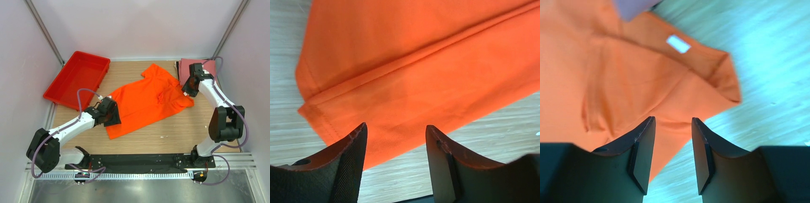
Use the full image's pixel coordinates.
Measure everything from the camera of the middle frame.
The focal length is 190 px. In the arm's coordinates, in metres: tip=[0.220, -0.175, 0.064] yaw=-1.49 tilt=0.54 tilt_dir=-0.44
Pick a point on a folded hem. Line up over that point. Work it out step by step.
Folded hem: at (406, 80)
Where the gripper would land: (384, 104)
Offset right in the picture ≈ 0.023 m
Offset up in the picture ≈ 0.024 m
Picture right, in the arm's axes = (cos(yaw), sin(yaw)) = (cos(-1.49), sin(-1.49)) = (0.081, -0.997)
Picture up, in the arm's axes = (-sin(yaw), cos(yaw)) = (0.997, 0.081)
Move = offset right * picture right + offset up * picture up = 0.023 * (0.081, -0.997) + 0.024 * (0.997, 0.081) = (0.026, -0.021) m
Target = tip + move = (0.220, -0.175) + (0.026, -0.021) = (0.246, -0.196) m
Distance to move = sqrt(0.026^2 + (-0.021)^2) = 0.033 m
Lined up already (within 0.02 m)? 0.033 >= 0.02, so no
